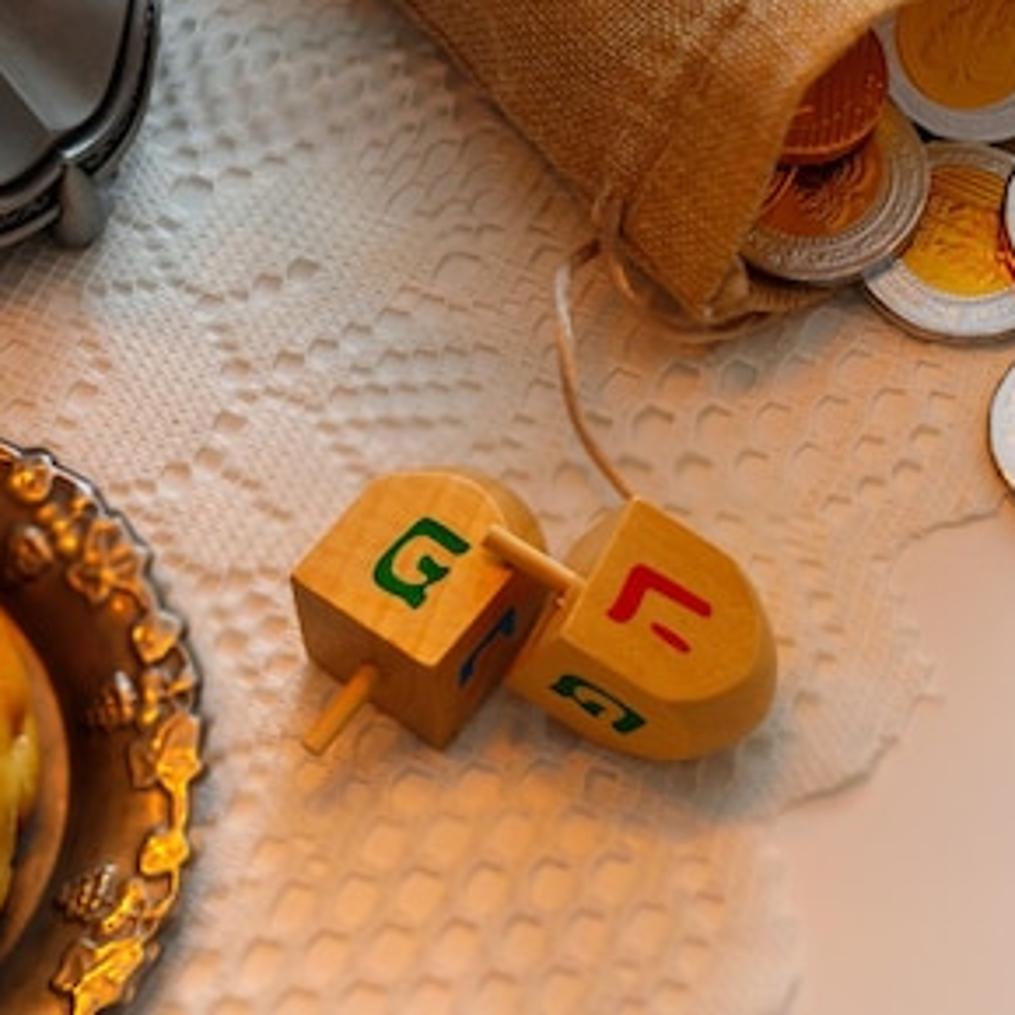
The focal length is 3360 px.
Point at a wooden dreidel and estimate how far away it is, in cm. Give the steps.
Position in the image: (645, 638)
Edge pixels: (491, 537), (761, 719)
Apparent size = sqrt((761 - 491)^2 + (719 - 537)^2) = 326 px
Physical size ≈ 4.6 cm
Distance from the camera = focal length * physical size / apparent size = 3360 * 4.6 / 326 = 47.4 cm
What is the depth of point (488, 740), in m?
0.495
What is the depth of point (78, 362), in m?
0.527
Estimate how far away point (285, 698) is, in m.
0.498
